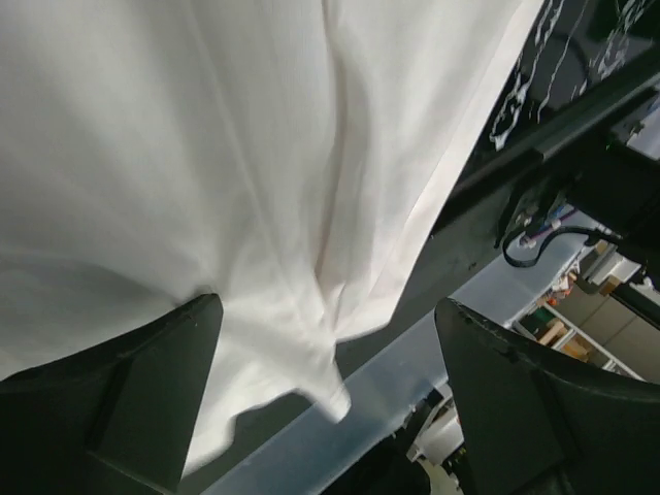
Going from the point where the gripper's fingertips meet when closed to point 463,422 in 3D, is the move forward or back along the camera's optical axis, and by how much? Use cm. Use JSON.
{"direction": "back", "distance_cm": 3.2}

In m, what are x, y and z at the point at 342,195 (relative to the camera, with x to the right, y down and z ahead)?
(0.005, -0.023, 0.167)

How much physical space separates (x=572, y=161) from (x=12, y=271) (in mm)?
359

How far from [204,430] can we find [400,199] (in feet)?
0.519

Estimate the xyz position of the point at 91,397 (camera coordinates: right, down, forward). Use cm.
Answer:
(-4.2, 2.6, 6.9)

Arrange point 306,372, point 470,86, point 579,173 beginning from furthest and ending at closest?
point 579,173 → point 306,372 → point 470,86

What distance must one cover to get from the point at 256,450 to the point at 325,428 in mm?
95

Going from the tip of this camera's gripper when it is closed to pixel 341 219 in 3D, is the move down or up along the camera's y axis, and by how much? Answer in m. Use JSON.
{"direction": "up", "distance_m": 0.033}

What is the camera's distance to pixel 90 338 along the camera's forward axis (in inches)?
5.14

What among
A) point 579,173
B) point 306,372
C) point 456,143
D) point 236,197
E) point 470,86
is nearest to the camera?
point 236,197

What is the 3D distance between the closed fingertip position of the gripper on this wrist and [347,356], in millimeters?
152

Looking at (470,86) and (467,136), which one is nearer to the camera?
(470,86)

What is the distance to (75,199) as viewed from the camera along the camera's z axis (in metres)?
0.100

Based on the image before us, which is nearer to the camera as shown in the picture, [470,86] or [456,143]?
[470,86]

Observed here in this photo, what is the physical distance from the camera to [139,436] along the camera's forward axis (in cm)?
8.7

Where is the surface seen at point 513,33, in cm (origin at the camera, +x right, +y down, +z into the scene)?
(7.8, -9.3, 17.0)

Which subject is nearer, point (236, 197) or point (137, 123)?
point (137, 123)

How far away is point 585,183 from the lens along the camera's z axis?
1.089ft

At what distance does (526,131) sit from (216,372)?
229mm

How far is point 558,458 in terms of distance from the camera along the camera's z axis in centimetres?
6.9

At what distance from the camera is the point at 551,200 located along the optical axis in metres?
0.328

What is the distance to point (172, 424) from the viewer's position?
10.6 centimetres

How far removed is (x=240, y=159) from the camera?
0.409 feet

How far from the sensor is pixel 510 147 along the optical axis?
250 mm

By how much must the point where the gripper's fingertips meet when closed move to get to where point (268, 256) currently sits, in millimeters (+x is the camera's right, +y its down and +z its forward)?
(-23, -17, 9)

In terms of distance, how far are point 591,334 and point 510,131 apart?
3823 mm

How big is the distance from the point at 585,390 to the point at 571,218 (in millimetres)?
353
